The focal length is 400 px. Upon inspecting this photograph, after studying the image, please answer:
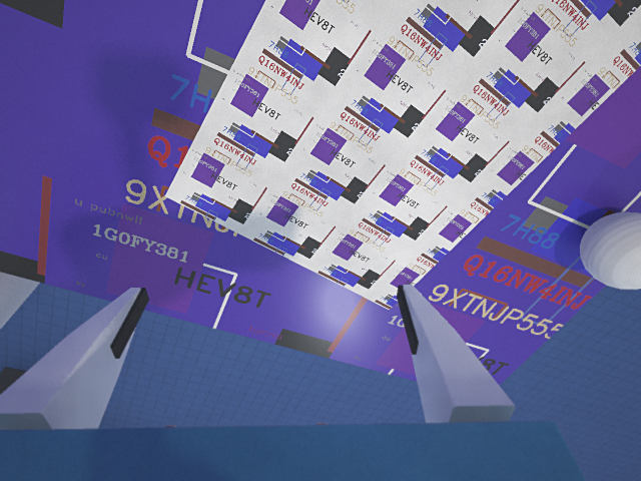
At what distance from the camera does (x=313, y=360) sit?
4.418ft

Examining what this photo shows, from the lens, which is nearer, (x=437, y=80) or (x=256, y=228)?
(x=437, y=80)

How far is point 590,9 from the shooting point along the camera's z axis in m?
0.228

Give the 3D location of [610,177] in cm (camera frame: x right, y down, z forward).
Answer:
(21.2, -4.6, 29.0)

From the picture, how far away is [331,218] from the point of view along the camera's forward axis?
30.1 cm

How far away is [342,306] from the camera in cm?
35.3

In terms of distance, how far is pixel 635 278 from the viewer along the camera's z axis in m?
0.272

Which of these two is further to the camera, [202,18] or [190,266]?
[190,266]

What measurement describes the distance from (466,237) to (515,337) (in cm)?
13.7

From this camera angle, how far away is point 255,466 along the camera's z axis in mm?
79

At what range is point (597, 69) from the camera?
247mm

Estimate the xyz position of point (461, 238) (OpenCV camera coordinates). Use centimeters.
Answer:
(11.2, -0.1, 31.6)

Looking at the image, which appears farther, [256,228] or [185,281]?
[185,281]

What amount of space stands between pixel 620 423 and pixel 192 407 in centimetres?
172.0

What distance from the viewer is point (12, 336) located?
123.5 cm

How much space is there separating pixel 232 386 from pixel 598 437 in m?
1.552

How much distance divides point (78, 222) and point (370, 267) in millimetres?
227
